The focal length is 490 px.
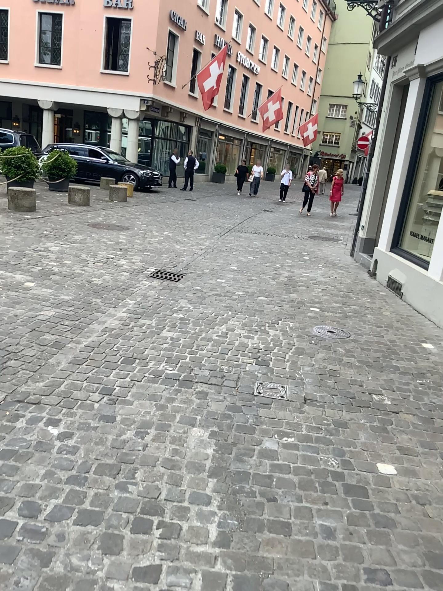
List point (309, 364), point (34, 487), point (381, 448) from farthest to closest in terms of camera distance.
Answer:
point (309, 364) > point (381, 448) > point (34, 487)

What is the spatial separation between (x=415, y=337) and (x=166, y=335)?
2300 millimetres

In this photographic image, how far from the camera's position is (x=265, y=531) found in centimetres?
186

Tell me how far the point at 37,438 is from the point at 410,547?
166 cm

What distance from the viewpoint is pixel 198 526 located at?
6.05 feet

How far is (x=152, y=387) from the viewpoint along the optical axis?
2.95 meters

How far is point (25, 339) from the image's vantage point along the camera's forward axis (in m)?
3.43

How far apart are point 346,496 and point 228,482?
1.67ft

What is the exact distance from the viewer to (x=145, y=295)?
4930mm

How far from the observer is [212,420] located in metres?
2.64

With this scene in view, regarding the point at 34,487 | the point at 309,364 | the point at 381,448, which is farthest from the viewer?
the point at 309,364

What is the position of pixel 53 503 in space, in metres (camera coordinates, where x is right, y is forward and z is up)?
(-0.64, 1.88, -0.82)

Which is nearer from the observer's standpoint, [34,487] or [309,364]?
[34,487]

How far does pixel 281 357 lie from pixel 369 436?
1.12 metres

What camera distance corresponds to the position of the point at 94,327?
3861 mm

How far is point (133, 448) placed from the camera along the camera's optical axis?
2.30 m

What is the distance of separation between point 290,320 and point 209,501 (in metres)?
2.75

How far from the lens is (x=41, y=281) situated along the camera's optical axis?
4.89 metres

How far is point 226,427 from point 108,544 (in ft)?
3.26

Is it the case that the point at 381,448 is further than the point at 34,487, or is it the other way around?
the point at 381,448

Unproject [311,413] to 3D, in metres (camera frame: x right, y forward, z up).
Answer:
(0.53, 2.83, -0.72)

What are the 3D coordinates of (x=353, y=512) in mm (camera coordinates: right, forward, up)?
(543, 2010, -916)
